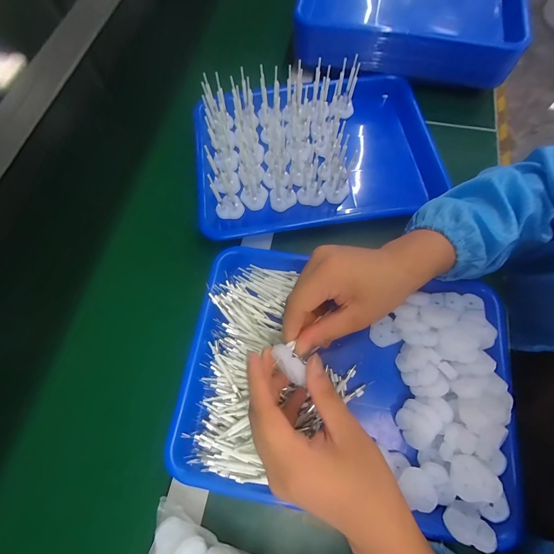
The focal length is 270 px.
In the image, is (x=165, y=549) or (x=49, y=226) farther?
(x=49, y=226)

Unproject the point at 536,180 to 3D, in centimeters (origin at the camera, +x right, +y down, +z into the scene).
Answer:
(26.6, -9.9, 27.7)

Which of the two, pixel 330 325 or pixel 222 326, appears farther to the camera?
pixel 222 326

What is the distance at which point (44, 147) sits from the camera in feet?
2.071

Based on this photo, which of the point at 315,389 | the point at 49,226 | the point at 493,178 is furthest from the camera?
the point at 49,226

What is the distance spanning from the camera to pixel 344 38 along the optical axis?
403 mm

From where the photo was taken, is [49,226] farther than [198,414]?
Yes

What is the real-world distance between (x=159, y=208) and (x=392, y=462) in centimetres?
78.3

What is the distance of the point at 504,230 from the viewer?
0.262 meters

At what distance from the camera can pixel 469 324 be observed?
0.952 ft

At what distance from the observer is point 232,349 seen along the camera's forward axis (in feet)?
0.988

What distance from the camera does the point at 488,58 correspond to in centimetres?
38.8

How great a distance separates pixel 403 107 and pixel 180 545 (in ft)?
1.997

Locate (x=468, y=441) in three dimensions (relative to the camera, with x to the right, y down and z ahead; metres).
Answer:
(0.175, 0.150, 0.246)

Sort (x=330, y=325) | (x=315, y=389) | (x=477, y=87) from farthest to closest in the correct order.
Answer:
(x=477, y=87), (x=330, y=325), (x=315, y=389)

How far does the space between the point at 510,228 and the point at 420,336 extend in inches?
5.32

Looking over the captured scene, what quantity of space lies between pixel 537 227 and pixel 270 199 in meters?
0.298

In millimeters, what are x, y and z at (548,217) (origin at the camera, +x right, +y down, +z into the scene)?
(274, -60, 273)

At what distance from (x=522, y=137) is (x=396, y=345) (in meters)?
1.640

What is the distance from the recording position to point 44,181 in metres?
0.657

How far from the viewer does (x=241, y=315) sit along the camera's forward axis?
310mm

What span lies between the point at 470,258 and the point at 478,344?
0.296 ft

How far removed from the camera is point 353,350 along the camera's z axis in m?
0.307
